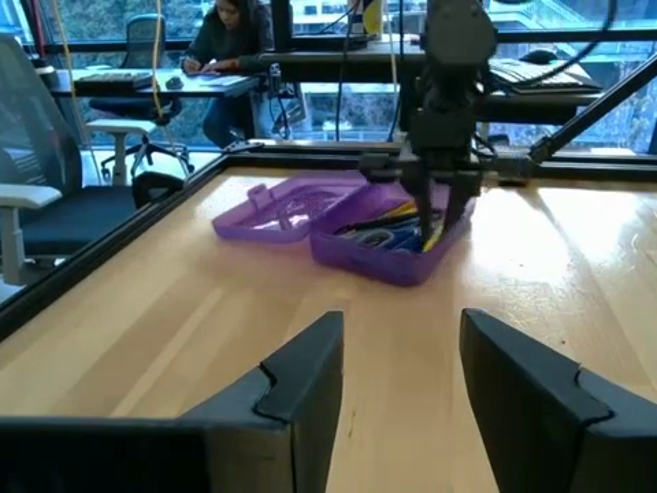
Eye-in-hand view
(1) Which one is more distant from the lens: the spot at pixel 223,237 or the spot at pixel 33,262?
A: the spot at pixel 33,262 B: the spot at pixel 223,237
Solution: A: the spot at pixel 33,262
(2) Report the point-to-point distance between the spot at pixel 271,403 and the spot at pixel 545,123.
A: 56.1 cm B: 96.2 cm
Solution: B: 96.2 cm
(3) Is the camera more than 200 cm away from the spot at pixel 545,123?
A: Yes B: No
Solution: B: No
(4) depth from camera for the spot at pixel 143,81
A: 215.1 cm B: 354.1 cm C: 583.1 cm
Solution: A: 215.1 cm
